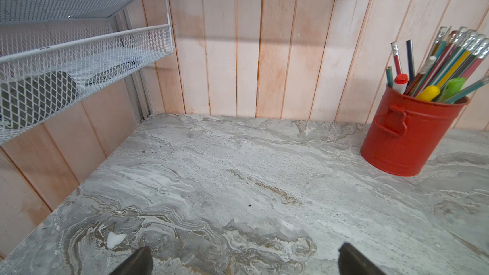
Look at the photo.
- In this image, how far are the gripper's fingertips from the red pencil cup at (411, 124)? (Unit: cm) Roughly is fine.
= 30
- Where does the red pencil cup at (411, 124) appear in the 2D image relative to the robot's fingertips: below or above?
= above
